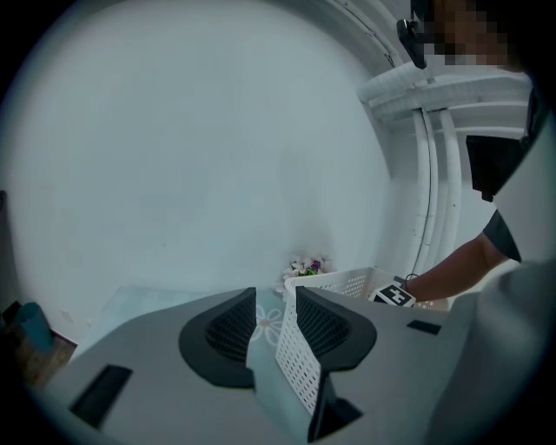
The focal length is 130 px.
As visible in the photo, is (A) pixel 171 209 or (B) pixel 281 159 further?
(B) pixel 281 159

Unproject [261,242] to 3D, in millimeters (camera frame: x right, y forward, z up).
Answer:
(-62, 483, -71)

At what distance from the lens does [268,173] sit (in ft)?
1.48

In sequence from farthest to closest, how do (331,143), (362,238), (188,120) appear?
1. (362,238)
2. (331,143)
3. (188,120)

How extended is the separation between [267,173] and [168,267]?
0.47 metres

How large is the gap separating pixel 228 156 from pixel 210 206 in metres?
0.17

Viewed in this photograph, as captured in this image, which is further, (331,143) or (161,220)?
(331,143)

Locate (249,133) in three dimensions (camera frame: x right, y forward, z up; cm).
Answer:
(-10.0, 40.0, 31.6)

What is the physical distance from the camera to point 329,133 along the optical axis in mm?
539

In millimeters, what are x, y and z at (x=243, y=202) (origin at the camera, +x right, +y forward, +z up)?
(-118, 433, 71)

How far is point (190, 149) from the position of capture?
0.33m

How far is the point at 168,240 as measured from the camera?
1.143ft

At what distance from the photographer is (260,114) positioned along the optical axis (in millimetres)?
399

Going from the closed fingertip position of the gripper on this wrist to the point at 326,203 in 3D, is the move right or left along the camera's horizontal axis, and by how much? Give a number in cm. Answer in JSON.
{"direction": "right", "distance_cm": 21.4}

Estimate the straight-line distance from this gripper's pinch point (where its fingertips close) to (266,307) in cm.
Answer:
41.2

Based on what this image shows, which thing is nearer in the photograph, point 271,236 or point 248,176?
point 248,176

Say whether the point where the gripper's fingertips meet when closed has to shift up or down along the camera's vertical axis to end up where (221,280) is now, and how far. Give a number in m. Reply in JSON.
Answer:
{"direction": "down", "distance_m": 0.155}

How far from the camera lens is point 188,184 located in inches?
13.84

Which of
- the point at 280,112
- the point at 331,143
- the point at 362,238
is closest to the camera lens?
the point at 280,112

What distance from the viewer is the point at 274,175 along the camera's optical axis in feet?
1.52

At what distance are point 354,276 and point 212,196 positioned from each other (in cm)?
50.5

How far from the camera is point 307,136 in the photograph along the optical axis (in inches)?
19.46

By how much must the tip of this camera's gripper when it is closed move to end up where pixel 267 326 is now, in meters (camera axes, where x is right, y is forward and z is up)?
(-0.044, 0.248, -0.276)

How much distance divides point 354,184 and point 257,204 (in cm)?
55.7

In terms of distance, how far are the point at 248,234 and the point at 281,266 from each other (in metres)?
0.20

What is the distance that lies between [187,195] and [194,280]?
0.29 m

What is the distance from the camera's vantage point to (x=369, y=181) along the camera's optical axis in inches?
28.58
